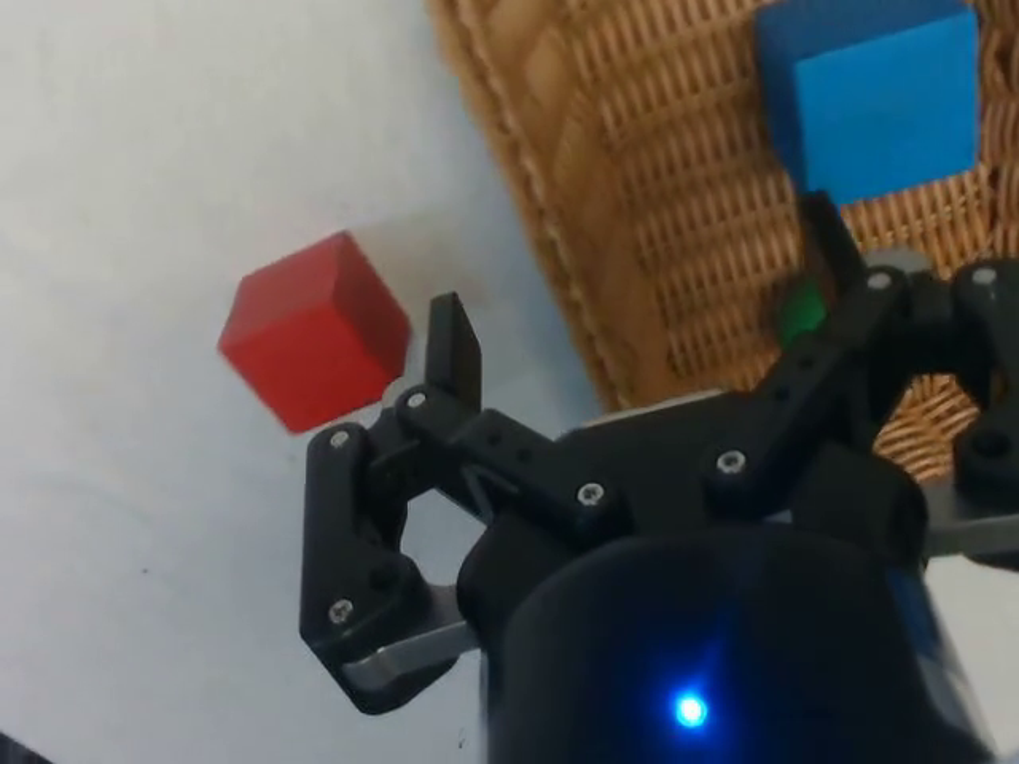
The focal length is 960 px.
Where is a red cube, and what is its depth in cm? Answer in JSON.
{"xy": [314, 330], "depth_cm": 34.1}
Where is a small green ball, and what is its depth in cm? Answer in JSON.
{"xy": [800, 307], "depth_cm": 35.3}
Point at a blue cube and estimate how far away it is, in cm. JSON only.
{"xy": [871, 99], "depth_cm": 27.3}
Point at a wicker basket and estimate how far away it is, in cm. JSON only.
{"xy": [669, 239], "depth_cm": 36.2}
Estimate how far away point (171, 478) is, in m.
0.453
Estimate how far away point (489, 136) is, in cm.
28.1
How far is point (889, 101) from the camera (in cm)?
27.3
